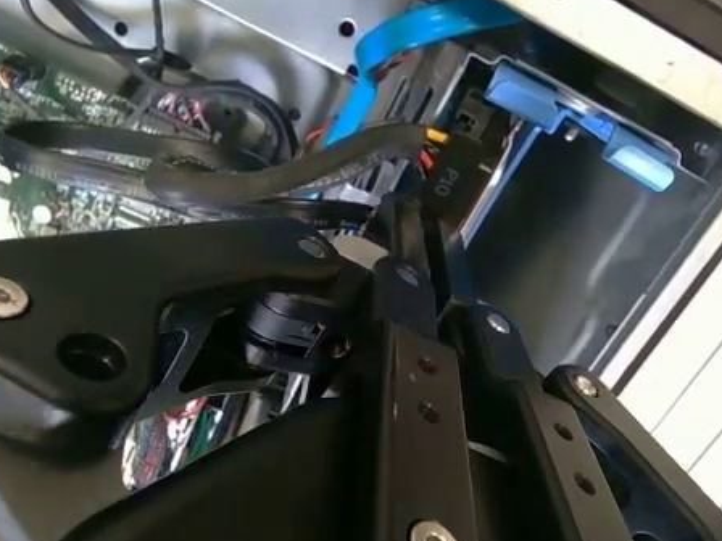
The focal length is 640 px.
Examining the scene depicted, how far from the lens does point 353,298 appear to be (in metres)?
0.115

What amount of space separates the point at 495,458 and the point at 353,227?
76mm

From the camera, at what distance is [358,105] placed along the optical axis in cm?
19.3

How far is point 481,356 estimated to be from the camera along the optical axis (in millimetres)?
114

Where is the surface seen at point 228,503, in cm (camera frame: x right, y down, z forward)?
(-1.4, 2.5, 6.9)

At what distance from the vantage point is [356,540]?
0.067 metres

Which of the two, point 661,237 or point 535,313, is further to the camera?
point 535,313

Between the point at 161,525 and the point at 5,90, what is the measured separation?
0.913ft

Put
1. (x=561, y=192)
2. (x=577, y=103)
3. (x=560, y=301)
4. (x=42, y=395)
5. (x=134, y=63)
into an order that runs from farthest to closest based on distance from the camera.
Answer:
(x=134, y=63) > (x=561, y=192) > (x=560, y=301) > (x=577, y=103) > (x=42, y=395)

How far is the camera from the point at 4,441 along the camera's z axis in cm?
6.8

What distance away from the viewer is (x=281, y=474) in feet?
0.248

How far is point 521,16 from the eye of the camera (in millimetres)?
137

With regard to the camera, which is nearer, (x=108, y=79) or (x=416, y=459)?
(x=416, y=459)

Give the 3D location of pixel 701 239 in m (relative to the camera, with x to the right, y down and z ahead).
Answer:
(0.080, -0.007, 0.146)

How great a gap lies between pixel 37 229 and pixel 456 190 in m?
0.233

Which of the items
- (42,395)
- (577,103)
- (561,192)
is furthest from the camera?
(561,192)

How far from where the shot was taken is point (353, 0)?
18.9cm

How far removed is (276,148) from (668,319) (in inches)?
7.58

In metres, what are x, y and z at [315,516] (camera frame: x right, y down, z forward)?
(-0.005, 0.028, 0.072)

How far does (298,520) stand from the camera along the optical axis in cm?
7.1

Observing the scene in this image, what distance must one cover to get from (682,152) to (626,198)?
43mm

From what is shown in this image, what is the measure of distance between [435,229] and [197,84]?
15.9cm

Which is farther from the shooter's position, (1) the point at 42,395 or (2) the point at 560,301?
(2) the point at 560,301
